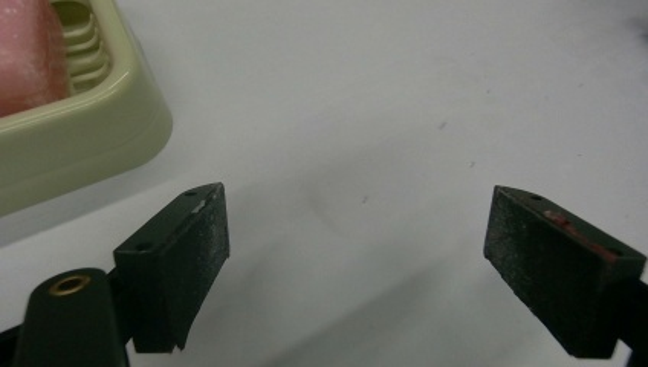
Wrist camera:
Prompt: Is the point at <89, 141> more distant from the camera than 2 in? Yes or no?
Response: Yes

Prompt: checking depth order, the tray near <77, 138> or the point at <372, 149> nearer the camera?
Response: The tray near <77, 138>

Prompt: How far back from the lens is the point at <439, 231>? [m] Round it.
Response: About 0.12 m

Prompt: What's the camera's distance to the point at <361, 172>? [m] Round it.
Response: About 0.13 m

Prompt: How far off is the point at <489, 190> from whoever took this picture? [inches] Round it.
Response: About 5 in

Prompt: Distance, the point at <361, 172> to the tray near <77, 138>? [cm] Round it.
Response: About 10 cm

